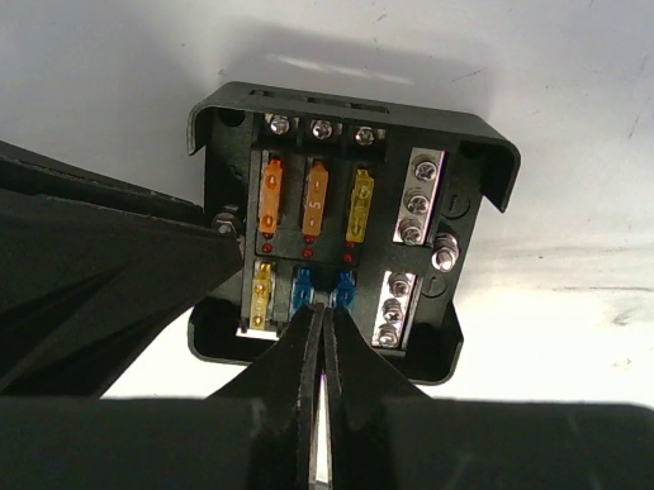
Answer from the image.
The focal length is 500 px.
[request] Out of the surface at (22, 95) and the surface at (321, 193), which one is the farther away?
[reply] the surface at (22, 95)
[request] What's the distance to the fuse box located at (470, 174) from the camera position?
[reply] 15.3 cm
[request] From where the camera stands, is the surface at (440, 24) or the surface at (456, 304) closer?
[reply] the surface at (440, 24)
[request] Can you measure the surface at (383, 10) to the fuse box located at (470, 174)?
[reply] 5.5 cm
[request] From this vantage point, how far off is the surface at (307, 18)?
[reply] 14.9 cm
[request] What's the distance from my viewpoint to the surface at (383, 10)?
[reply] 14.7 cm
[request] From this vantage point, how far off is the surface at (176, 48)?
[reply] 15.4 cm
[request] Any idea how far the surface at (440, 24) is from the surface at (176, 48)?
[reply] 8.0 cm
